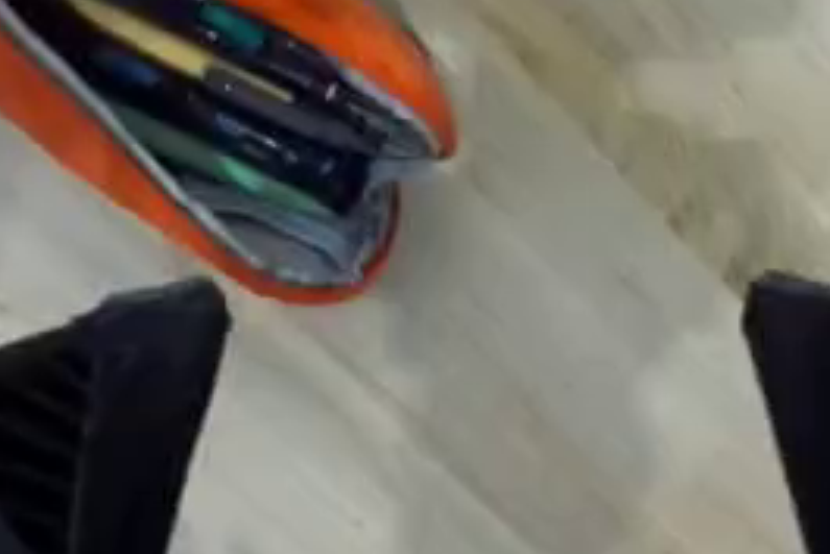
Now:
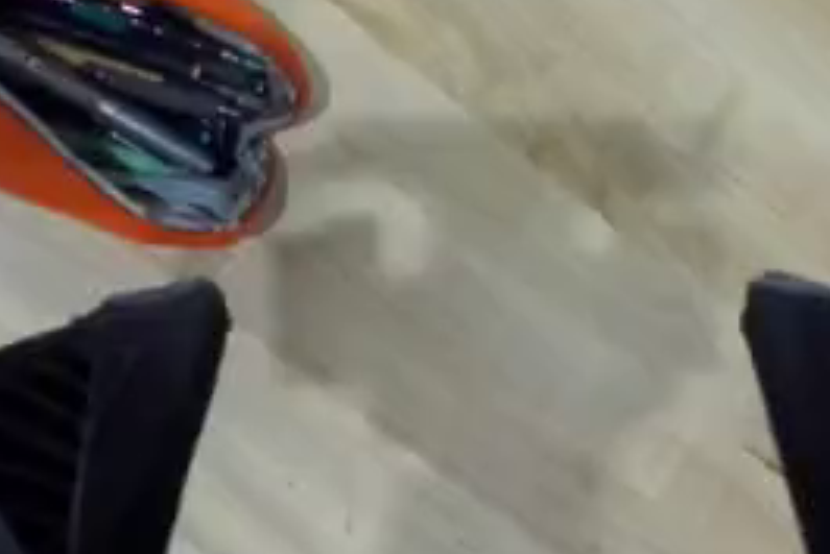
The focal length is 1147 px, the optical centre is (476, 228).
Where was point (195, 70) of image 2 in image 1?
[329, 90]
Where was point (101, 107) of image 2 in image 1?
[220, 119]
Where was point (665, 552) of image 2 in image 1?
out of view
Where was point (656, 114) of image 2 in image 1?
[817, 195]
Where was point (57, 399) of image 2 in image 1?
on the gripper
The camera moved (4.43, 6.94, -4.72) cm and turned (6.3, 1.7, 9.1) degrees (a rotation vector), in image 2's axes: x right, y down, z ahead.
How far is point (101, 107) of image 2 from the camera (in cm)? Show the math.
Match in image 1: (220, 119)
Lens distortion: small
With the camera's turn undone = (220, 119) rotated by (-6.3, -1.7, -9.1) degrees = (181, 289)
Parallax in y = 289 - 107 = 182 px
Pixels from centre = 289 - 228 = 61 px
Depth = (focal length · move down - pixels from centre · move ahead) / parallax = (1147 · 6.94 - 61 · (-4.72)) / 182 = (7960.18 - (-287.92)) / 182 = 8248.1 / 182 = 45.3 cm
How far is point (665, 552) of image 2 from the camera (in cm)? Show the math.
Match in image 1: out of view, so can't triangulate
Depth by eye ≈ 53.7 cm
